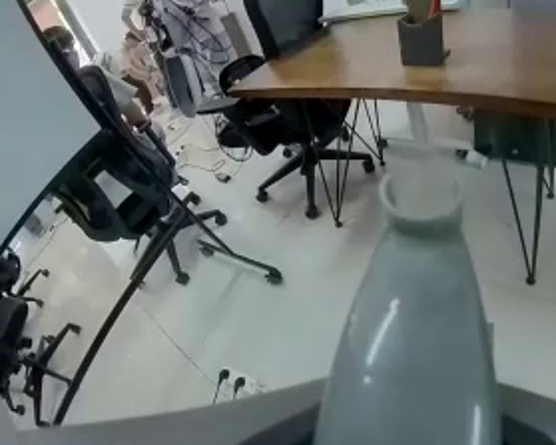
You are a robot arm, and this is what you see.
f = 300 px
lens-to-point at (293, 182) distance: 1752mm.
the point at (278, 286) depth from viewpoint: 1337mm.
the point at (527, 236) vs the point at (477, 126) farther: The point at (477, 126).
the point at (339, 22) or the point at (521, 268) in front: The point at (521, 268).
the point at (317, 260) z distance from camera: 1318mm.
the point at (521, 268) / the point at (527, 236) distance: 154mm.
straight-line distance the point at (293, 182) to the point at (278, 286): 656mm.
